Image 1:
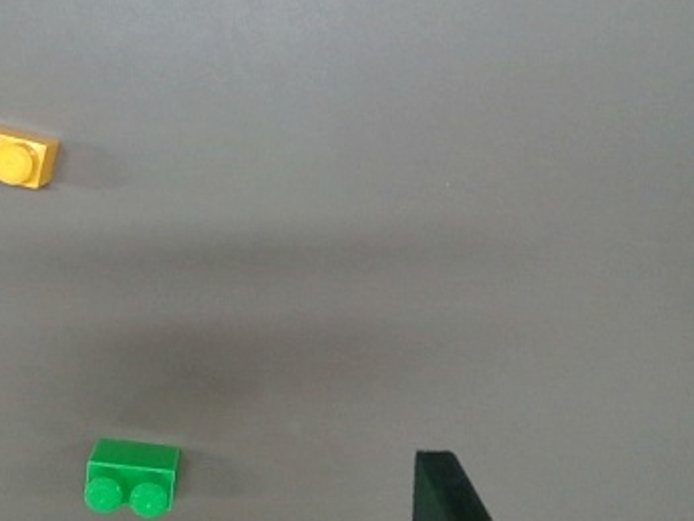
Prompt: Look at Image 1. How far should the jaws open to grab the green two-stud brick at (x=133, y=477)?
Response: 0.065 metres

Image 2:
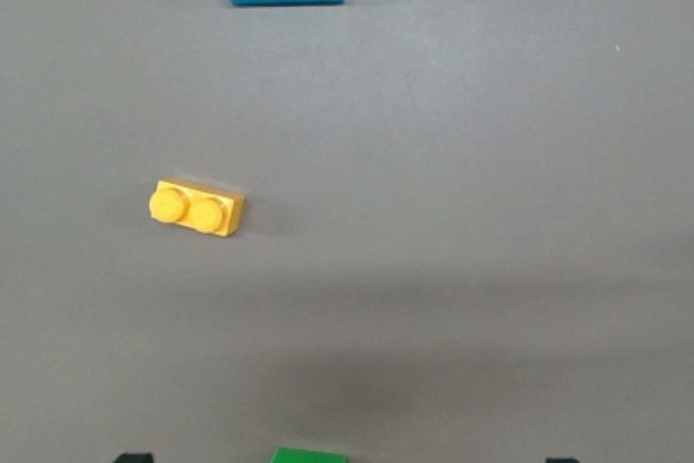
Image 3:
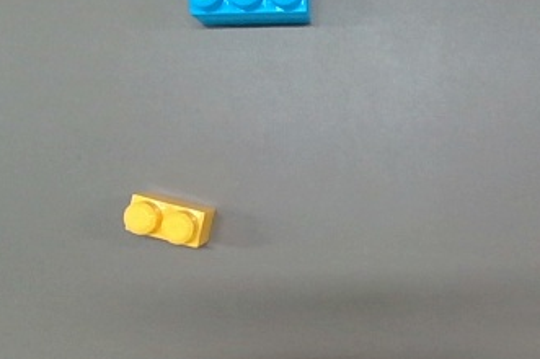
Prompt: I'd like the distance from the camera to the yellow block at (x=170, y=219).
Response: 0.514 metres

